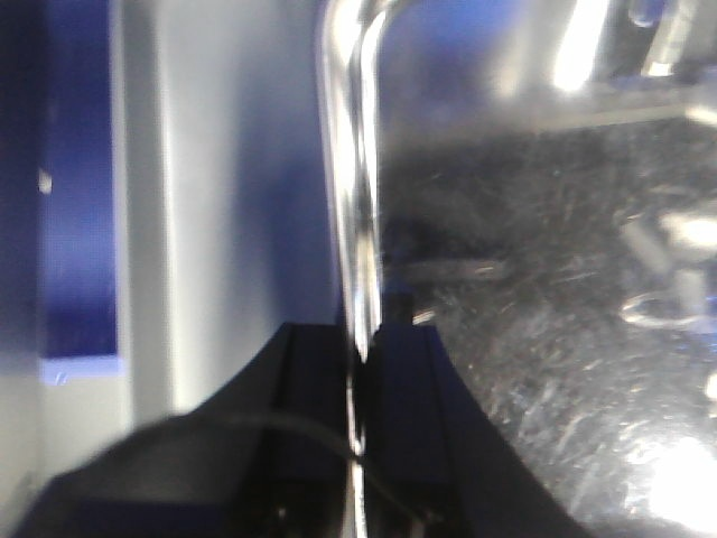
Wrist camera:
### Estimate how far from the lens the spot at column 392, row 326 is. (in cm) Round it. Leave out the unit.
11

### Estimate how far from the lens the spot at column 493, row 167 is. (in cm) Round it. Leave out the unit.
16

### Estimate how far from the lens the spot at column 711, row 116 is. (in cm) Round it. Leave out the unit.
16

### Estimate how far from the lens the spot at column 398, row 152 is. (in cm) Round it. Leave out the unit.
16

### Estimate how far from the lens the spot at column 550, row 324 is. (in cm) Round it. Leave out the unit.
16

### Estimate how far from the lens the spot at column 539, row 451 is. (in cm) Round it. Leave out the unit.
16

